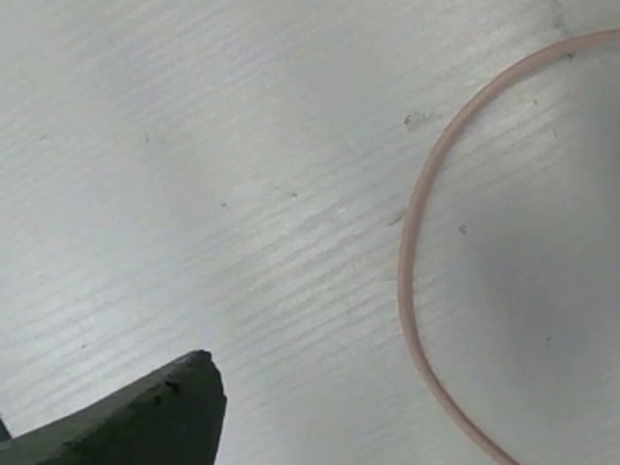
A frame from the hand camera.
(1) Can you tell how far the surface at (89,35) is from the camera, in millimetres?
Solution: approx. 266 millimetres
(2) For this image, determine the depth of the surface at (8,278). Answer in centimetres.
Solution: approx. 29.1 centimetres
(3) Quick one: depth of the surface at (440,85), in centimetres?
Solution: approx. 23.0 centimetres
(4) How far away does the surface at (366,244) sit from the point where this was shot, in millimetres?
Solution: approx. 245 millimetres
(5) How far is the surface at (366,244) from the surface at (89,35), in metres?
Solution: approx. 0.110 metres
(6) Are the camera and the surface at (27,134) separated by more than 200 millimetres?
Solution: yes
